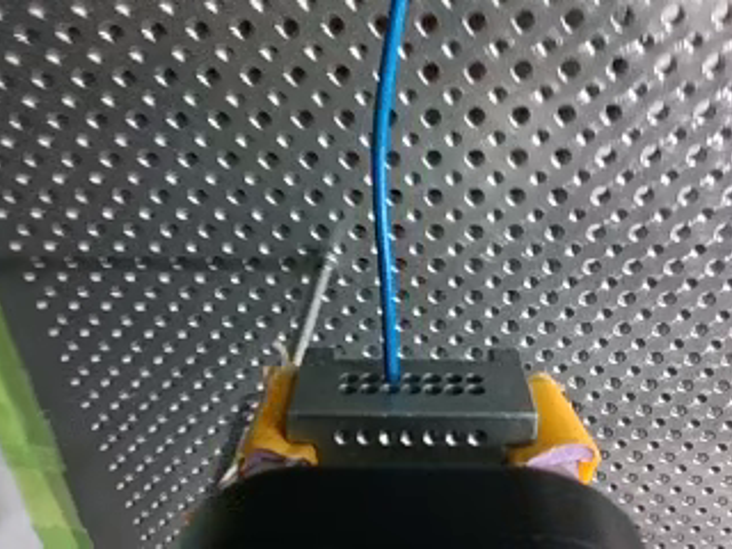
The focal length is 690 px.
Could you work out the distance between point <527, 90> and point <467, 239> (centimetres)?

About 8.1 cm.

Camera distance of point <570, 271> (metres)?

About 0.352 m.

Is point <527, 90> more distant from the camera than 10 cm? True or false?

True.

